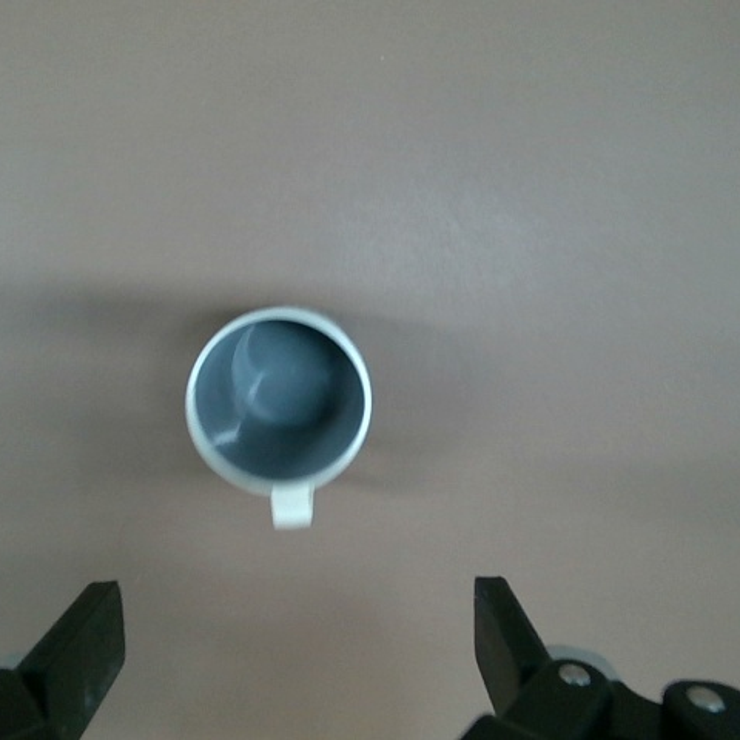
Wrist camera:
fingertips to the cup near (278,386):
201 mm
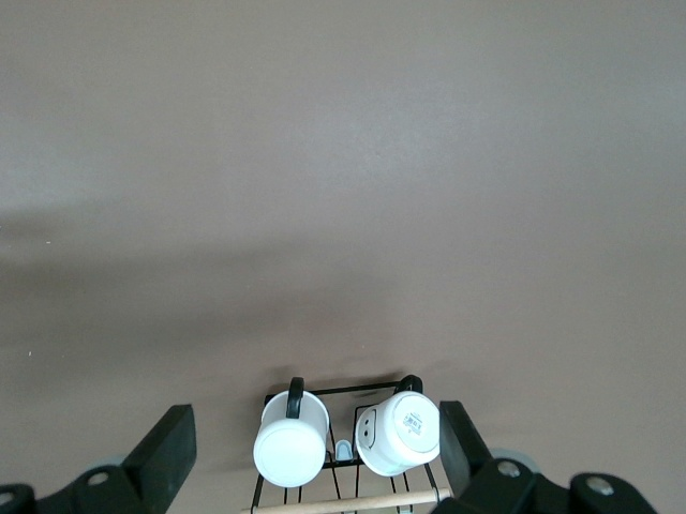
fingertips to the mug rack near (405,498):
399 mm
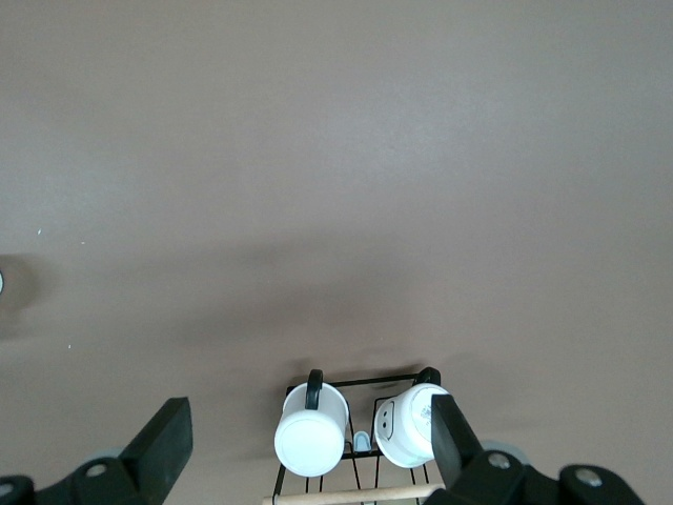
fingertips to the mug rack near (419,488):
398 mm
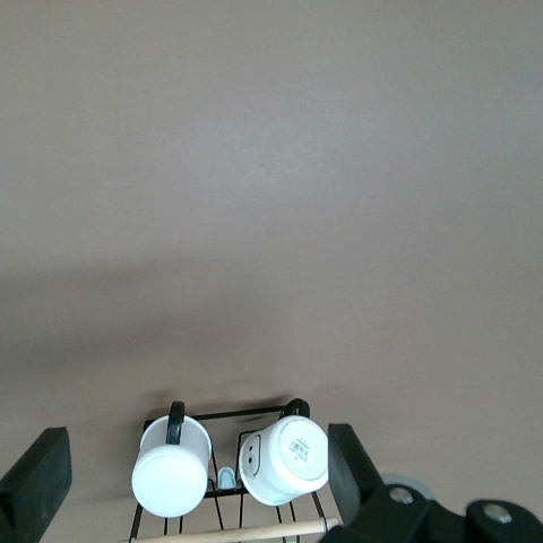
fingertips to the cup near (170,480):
364 mm
